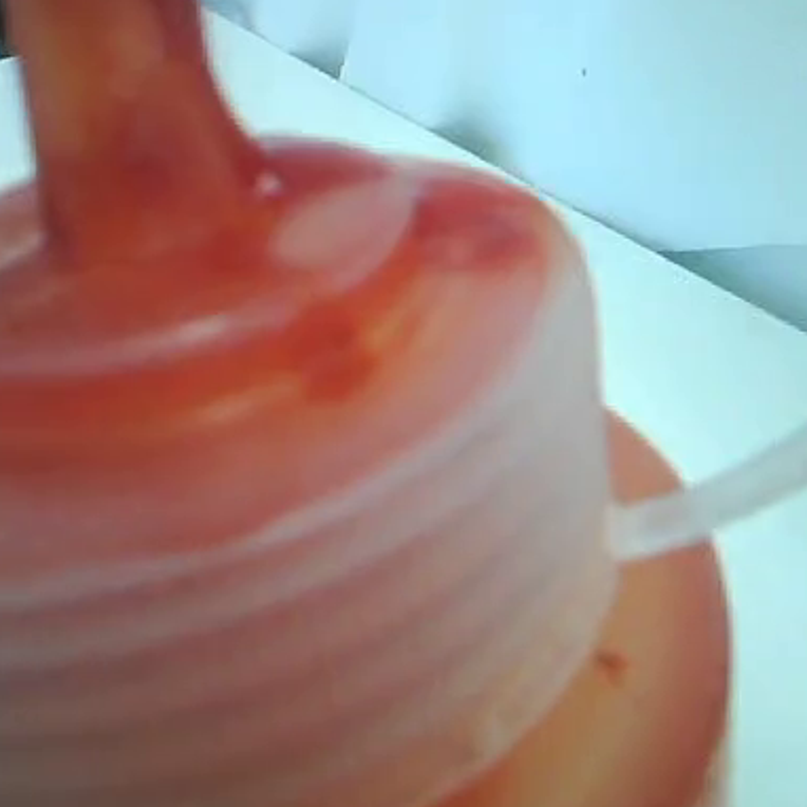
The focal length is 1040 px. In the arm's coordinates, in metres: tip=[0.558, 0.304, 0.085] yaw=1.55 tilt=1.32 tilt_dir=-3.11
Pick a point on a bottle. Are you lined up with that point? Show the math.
Bottle: at (275, 605)
Where the gripper would land if lowered straight down: below the picture
Error right in the picture ≈ -0.059 m
Error up in the picture ≈ 0.110 m
Picture right, in the arm's axes = (cos(yaw), sin(yaw)) = (cos(1.55), sin(1.55)) = (0.021, 1.000)
Picture up, in the arm's axes = (-sin(yaw), cos(yaw)) = (-1.000, 0.021)
Move = error right × picture right + error up × picture up = -0.059 × (0.021, 1.000) + 0.110 × (-1.000, 0.021) = (-0.111, -0.057) m
Goal = tip + move = (0.558, 0.304) + (-0.111, -0.057) = (0.447, 0.247) m
Distance to move = √((-0.111)² + (-0.057)²) = 0.125 m
Lined up (within 0.02 m)? 0.125 ≥ 0.02, so no
